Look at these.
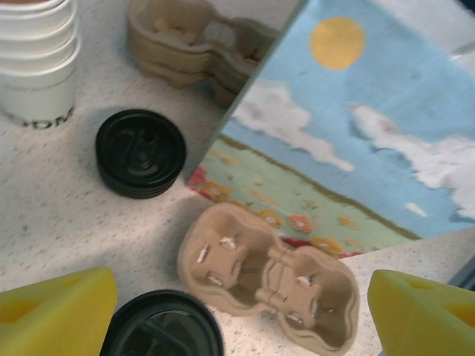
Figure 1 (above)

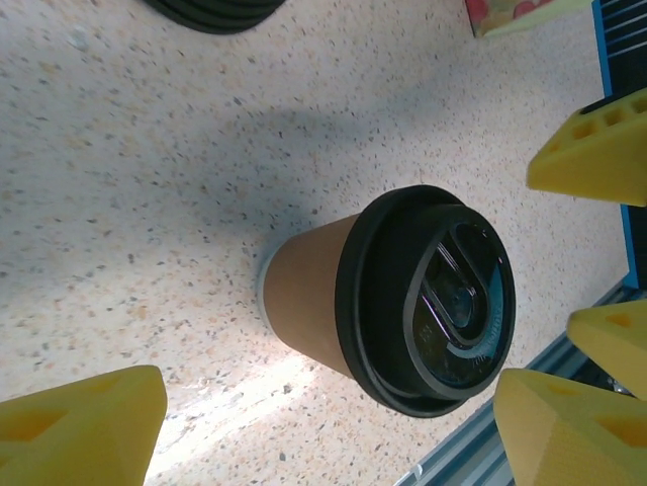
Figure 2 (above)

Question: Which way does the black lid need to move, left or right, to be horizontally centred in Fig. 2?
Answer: left

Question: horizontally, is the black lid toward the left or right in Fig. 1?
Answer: left

